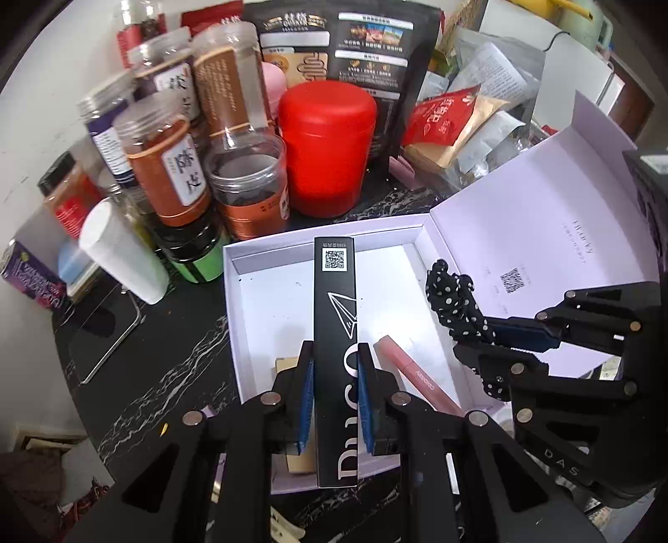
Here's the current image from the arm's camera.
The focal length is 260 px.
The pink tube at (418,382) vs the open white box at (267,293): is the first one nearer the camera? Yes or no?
Yes

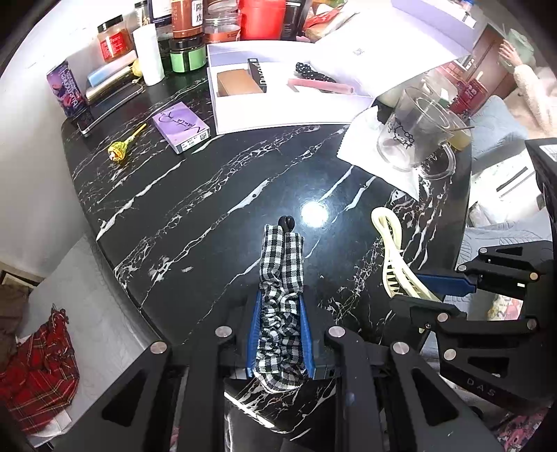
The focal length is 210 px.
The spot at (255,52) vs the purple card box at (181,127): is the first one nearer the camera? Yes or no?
No

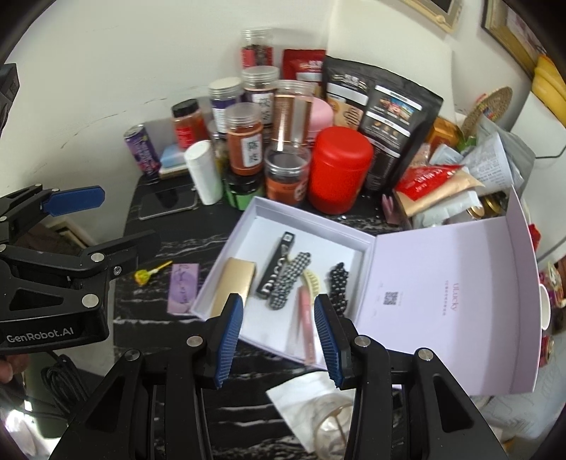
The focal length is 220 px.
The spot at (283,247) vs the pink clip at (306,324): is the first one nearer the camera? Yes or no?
No

